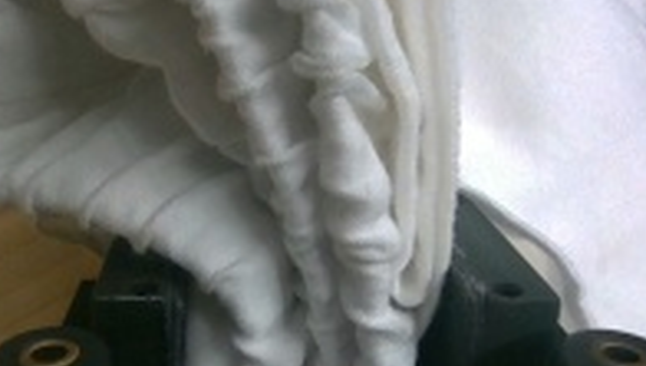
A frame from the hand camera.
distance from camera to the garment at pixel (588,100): 13cm
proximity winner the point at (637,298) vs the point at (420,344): The point at (420,344)
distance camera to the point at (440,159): 9cm
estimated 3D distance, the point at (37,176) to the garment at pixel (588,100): 9cm
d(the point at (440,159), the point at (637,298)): 6cm
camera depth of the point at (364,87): 8cm
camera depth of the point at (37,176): 9cm
